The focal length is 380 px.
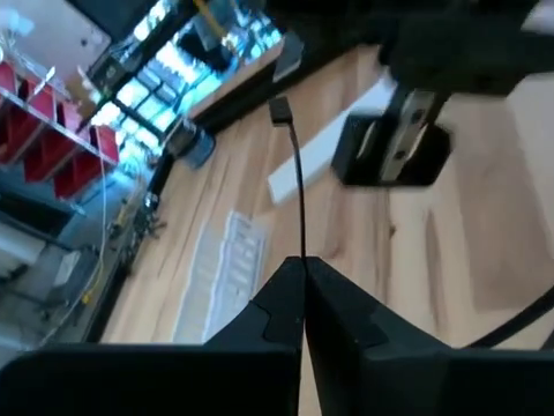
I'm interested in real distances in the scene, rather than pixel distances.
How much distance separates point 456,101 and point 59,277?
4076 millimetres

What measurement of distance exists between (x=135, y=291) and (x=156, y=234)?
10.1 cm

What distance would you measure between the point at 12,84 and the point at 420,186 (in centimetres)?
384.4

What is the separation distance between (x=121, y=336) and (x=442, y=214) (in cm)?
45.1

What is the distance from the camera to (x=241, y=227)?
380 millimetres

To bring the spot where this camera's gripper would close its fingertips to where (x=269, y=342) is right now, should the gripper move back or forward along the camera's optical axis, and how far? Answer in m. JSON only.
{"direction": "back", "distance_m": 0.050}

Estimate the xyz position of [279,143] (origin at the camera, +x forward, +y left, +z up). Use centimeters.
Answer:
(48.8, -0.3, 8.3)

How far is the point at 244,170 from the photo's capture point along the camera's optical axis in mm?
516

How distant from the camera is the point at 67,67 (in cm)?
322.3

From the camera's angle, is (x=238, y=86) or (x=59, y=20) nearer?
(x=238, y=86)

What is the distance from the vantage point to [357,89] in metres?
0.435

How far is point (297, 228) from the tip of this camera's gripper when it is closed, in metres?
0.262

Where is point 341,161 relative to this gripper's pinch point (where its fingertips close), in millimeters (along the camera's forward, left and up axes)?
(99, -27, 46)

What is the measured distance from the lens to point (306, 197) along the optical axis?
0.389 meters

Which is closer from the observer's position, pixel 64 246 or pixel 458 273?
pixel 458 273

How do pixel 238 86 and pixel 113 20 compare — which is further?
pixel 113 20

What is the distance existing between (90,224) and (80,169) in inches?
22.51

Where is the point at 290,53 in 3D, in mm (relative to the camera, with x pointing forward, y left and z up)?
(564, -20, 232)

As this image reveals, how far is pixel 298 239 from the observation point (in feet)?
1.189

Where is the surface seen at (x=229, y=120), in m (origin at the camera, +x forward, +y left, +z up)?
(0.647, 0.083, 0.151)

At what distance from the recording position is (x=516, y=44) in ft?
0.445

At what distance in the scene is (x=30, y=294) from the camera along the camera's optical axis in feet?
11.639

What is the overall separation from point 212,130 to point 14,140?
12.103 feet

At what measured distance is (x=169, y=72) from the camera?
3.491 m

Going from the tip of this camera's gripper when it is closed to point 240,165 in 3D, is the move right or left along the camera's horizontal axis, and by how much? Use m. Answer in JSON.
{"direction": "left", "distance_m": 0.060}

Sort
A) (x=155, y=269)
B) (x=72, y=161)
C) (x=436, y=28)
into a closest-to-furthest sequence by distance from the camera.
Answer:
1. (x=436, y=28)
2. (x=155, y=269)
3. (x=72, y=161)

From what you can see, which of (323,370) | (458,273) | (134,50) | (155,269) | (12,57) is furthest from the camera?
(12,57)
